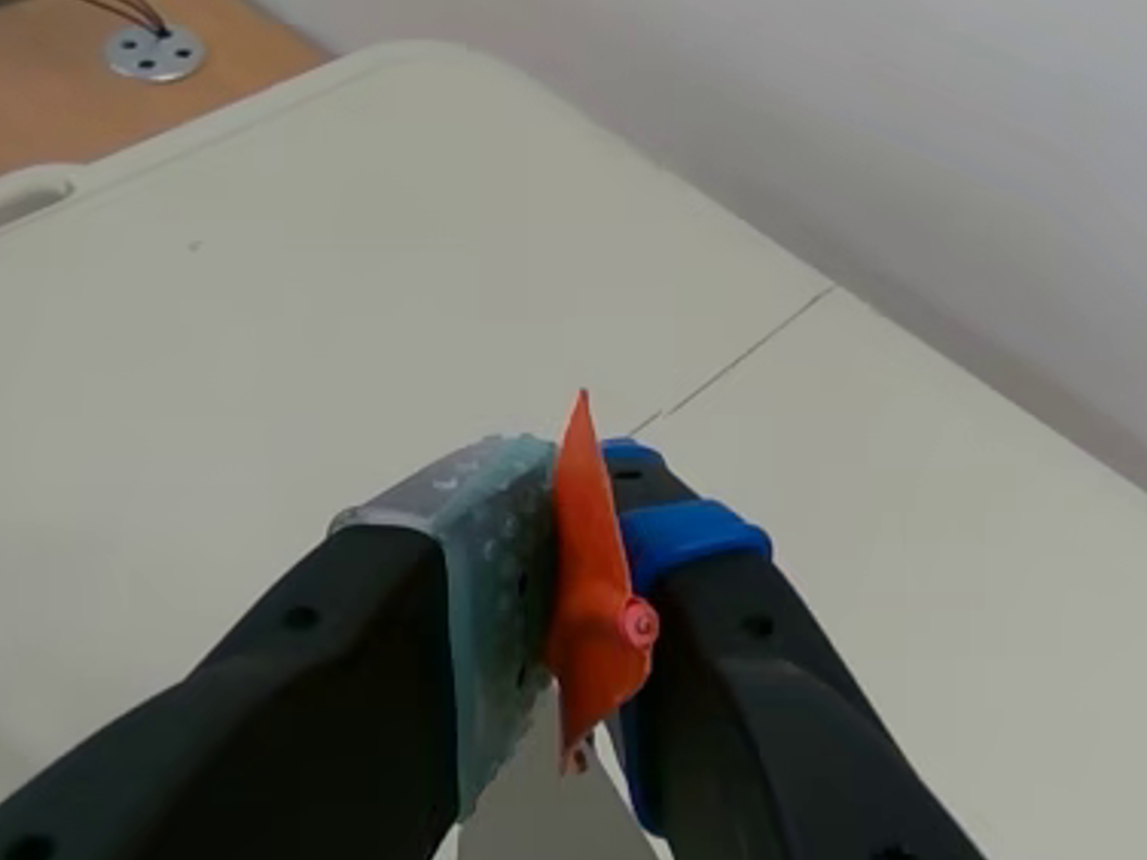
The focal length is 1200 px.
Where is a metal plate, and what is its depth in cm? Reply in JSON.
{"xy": [144, 53], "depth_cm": 92.4}
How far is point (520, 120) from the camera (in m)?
0.594
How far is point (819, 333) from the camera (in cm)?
53.4
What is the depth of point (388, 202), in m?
0.543
